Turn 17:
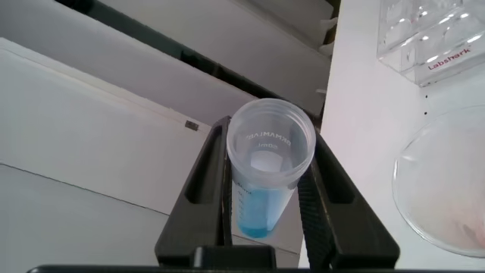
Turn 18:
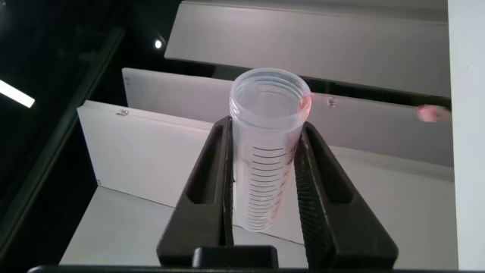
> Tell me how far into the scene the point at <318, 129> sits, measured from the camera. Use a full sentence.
The range from the camera to the point at <318, 129> is 101.5 centimeters.
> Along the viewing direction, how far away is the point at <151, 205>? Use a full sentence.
Seen from the camera, the point at <151, 205> lies at a depth of 125.5 centimeters.
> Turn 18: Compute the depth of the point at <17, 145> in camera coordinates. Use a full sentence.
Measured from the camera, the point at <17, 145> is 218.1 centimeters away.
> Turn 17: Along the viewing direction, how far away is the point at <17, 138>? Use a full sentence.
Looking through the camera, the point at <17, 138> is about 83.7 centimeters away.
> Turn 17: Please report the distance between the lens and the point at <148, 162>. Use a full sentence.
From the look of it, the point at <148, 162> is 86.9 centimeters from the camera.
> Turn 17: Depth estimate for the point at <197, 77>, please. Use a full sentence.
The z-distance from the camera to the point at <197, 77> is 100.5 centimeters.
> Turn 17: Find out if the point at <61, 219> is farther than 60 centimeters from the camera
Yes
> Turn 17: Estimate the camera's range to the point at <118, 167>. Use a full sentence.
The distance between the lens and the point at <118, 167> is 88.1 centimeters.
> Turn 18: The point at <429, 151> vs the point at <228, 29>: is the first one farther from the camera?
No
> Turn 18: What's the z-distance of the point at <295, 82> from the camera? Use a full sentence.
The camera sees the point at <295, 82> at a depth of 10.9 centimeters.
